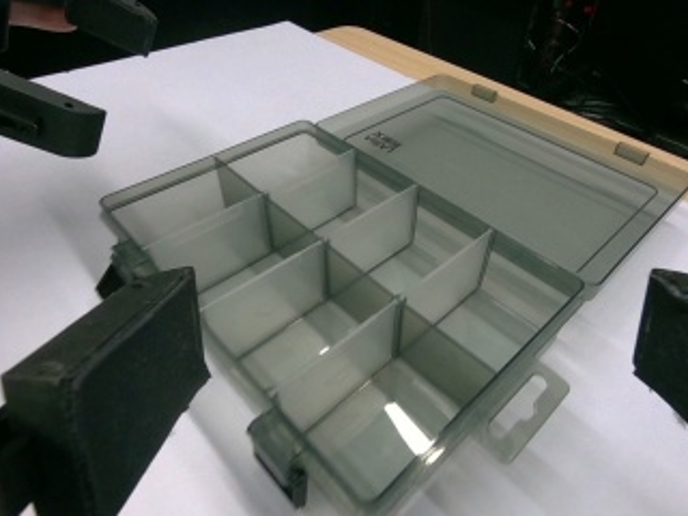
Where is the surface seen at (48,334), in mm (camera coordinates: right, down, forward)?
(-140, 36, 232)

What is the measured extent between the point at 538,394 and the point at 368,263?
11.2 cm

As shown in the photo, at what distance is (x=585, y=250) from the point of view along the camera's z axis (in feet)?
0.848

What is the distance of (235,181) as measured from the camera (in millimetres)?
255

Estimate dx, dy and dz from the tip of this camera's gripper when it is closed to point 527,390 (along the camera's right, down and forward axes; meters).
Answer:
(0.051, 0.042, 0.055)

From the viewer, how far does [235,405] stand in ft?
0.661

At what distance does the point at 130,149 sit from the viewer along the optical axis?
35.4 centimetres

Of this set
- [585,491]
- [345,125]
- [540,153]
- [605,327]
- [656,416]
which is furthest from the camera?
[345,125]

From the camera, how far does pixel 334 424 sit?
0.633 ft

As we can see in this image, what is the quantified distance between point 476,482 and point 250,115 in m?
0.323

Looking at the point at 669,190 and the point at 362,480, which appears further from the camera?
the point at 669,190

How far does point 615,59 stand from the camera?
1.631m

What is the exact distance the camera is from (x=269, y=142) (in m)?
0.286

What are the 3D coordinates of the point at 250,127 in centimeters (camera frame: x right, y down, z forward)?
(-7.3, -10.3, 37.6)

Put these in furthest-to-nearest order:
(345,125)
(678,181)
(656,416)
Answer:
(345,125) > (678,181) > (656,416)

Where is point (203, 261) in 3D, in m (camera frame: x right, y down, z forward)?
(-0.069, 0.002, 0.237)

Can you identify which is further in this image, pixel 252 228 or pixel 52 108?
pixel 252 228

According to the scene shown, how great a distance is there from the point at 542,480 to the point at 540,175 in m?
0.211

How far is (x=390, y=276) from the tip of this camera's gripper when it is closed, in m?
0.142

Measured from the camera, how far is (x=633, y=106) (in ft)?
5.384

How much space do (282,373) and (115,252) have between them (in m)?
0.097

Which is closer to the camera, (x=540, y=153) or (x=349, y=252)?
(x=349, y=252)

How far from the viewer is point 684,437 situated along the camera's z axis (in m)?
0.182

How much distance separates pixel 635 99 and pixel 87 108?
1943 millimetres

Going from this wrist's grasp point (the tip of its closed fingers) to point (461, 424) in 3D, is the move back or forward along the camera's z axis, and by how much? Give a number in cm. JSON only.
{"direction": "forward", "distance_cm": 4.0}

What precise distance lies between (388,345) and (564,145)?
23.5 centimetres

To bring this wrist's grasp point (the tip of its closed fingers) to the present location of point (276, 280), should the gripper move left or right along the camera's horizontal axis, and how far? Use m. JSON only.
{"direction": "left", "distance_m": 0.046}
